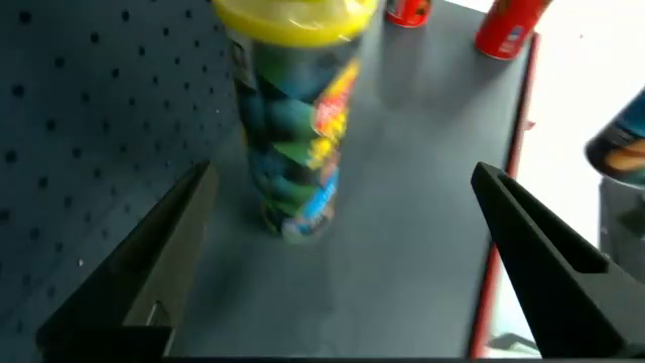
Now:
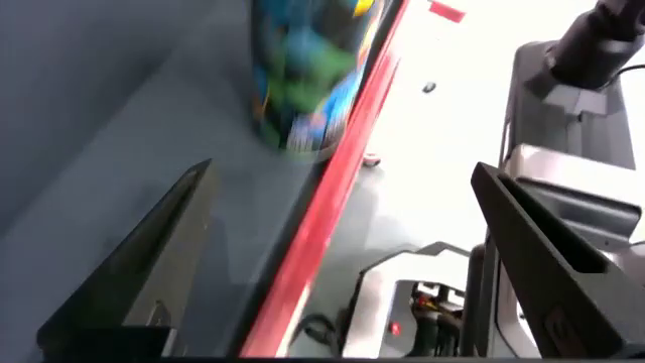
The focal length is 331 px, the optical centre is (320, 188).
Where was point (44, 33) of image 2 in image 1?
[219, 239]
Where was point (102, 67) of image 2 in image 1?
[266, 272]
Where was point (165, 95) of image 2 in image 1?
[321, 303]
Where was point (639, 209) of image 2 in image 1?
out of view
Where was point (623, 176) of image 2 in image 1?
out of view
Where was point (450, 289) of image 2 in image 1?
out of view
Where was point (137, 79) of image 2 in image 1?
[296, 285]
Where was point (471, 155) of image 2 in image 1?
hidden
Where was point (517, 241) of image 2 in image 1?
on the gripper
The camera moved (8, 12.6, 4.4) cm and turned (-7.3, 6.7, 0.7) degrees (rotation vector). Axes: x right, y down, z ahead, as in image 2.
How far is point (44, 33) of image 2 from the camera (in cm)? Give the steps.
In image 1: (219, 239)
Lens distortion: small
Corrected for the turn = (219, 239) rotated by (7.3, -6.7, -0.7) degrees = (177, 199)
Parallax in y = 199 - 33 = 166 px
Pixels from centre = 199 - 188 = 11 px
Depth = (focal length · move down - pixels from centre · move ahead) / parallax = (331 · 12.6 - 11 · 4.4) / 166 = (4170.6 - 48.4) / 166 = 4122.2 / 166 = 24.8 cm
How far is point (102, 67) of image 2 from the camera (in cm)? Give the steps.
In image 1: (266, 272)
Lens distortion: small
Corrected for the turn = (266, 272) rotated by (7.3, -6.7, -0.7) degrees = (228, 231)
Parallax in y = 231 - 67 = 164 px
Pixels from centre = 231 - 188 = 43 px
Depth = (focal length · move down - pixels from centre · move ahead) / parallax = (331 · 12.6 - 43 · 4.4) / 164 = (4170.6 - 189.2) / 164 = 3981.4 / 164 = 24.3 cm
